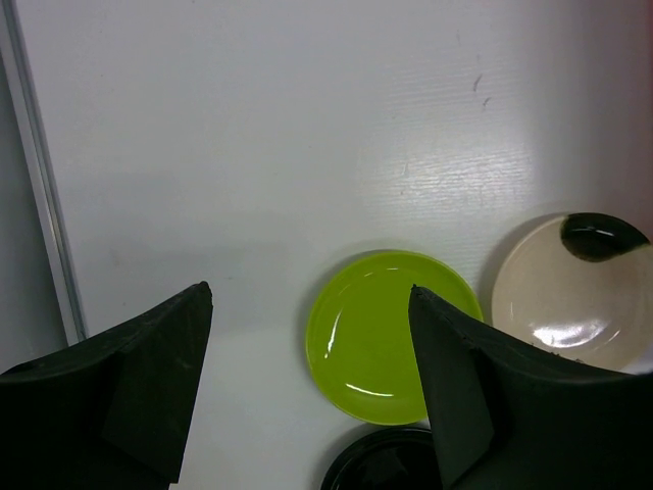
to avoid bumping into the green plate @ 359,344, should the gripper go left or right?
left
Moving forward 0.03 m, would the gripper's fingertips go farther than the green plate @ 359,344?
no
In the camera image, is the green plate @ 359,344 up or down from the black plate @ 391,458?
up
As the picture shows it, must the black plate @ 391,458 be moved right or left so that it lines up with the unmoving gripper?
left
